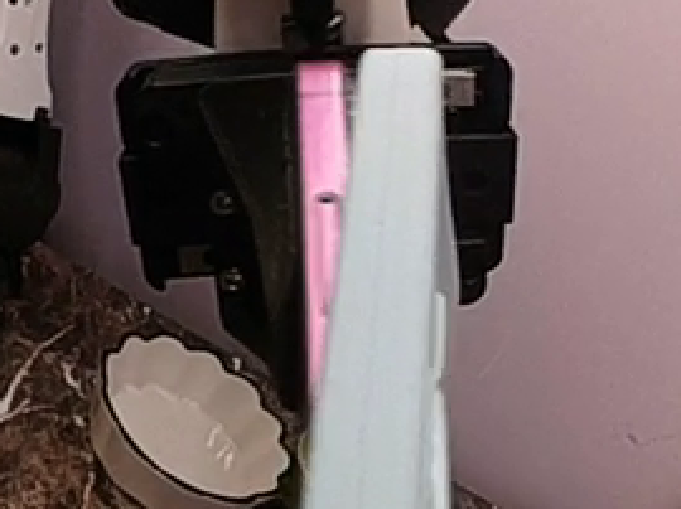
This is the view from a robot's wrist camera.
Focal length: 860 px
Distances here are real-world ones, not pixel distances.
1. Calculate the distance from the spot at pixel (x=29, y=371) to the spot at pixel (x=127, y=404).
approximately 2.7 inches
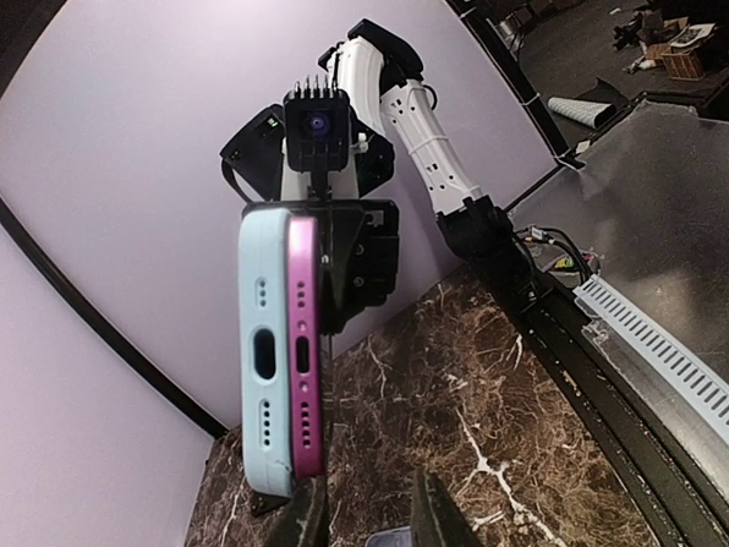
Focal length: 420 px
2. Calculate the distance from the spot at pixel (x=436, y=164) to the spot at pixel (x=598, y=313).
approximately 11.4 inches
